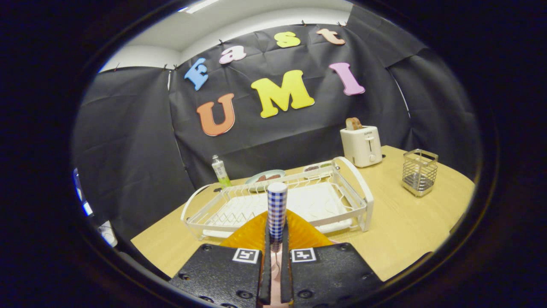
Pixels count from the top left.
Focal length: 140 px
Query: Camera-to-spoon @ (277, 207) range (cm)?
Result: I'd estimate 9.0 centimetres.
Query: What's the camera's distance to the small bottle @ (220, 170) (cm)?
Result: It's 61.0 centimetres away.
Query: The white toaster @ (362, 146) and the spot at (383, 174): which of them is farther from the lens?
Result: The white toaster @ (362, 146), by depth.
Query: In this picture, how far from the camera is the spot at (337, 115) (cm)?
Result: 75.2 centimetres from the camera.
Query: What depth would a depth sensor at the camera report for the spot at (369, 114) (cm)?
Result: 71.6 centimetres.
